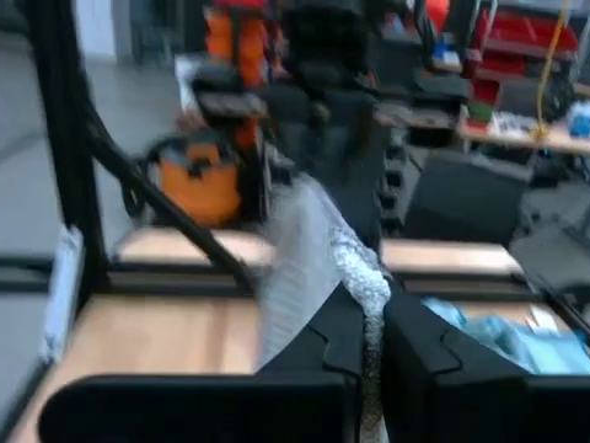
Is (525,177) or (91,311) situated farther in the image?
(525,177)

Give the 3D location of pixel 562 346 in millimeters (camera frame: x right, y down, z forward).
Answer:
(385, 180, 540)

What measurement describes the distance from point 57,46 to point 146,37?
5654 mm

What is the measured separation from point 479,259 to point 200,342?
0.527 metres

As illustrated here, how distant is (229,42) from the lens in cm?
223.3

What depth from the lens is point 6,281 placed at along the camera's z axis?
0.543 metres

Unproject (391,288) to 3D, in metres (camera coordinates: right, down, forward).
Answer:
(0.023, 0.016, 0.093)

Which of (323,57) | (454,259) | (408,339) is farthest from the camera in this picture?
(454,259)

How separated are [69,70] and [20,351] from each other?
31.4 cm

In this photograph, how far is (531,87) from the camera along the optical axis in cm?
259.9

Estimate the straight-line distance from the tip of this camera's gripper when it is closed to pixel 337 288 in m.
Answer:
0.016

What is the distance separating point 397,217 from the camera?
2144 millimetres

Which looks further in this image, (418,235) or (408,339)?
(418,235)

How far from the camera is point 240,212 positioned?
2.238 metres

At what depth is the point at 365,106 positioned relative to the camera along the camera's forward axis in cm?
24.6

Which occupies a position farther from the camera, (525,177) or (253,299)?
(525,177)

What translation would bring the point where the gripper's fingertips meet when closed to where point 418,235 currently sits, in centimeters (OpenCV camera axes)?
(62.7, 5.5, 192.2)

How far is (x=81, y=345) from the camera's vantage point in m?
0.484

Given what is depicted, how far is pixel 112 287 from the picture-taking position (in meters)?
0.559

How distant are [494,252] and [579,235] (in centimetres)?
246.1

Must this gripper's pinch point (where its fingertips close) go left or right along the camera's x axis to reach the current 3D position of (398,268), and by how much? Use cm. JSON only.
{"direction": "right", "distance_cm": 15.9}

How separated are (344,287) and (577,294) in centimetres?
71.6

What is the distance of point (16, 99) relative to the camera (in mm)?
3931

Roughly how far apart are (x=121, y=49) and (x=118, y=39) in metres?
0.116

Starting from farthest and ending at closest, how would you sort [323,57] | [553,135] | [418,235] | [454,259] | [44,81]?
[553,135], [418,235], [454,259], [44,81], [323,57]

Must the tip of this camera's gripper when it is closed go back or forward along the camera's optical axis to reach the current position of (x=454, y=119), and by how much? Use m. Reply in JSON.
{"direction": "forward", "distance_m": 0.159}

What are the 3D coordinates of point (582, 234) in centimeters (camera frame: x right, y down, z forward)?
(200.9, 9.1, 262.2)
